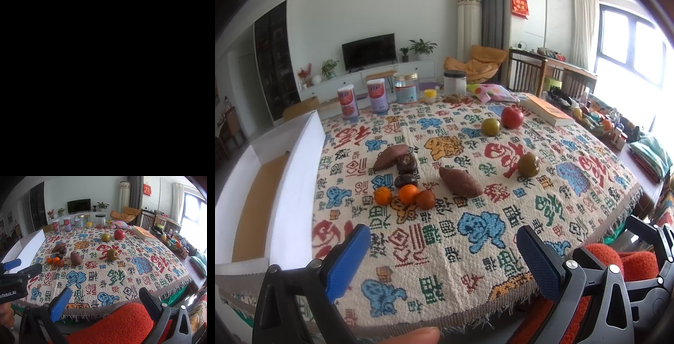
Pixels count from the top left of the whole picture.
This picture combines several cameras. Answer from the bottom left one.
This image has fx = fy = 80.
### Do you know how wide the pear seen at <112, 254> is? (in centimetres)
About 4.9 cm.

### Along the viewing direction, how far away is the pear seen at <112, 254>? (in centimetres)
About 30.5 cm.

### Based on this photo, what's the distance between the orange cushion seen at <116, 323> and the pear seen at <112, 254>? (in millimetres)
About 237 mm.

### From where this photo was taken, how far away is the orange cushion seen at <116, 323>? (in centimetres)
About 13.2 cm.

